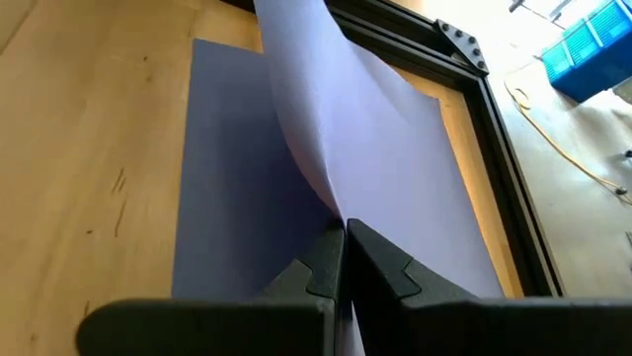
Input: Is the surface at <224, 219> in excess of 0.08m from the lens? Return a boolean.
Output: True
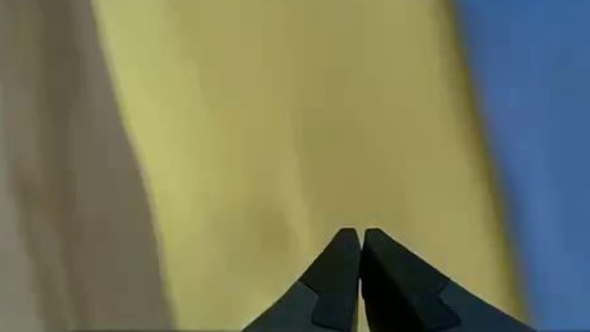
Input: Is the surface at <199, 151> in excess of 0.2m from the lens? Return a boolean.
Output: False
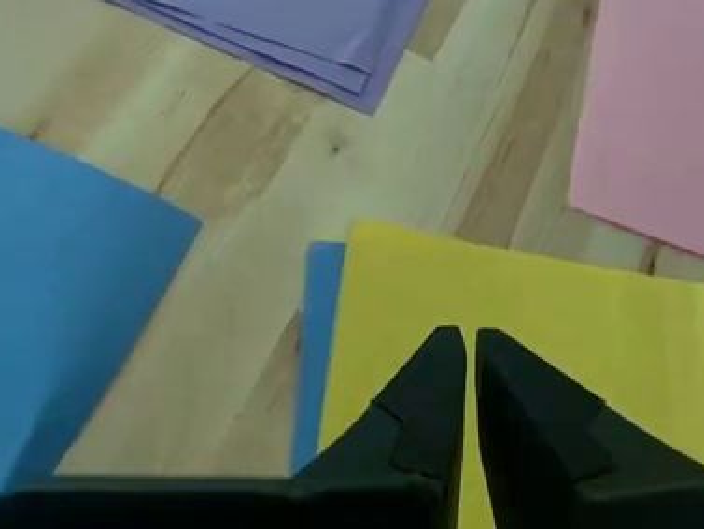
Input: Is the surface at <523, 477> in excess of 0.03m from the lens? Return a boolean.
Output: True
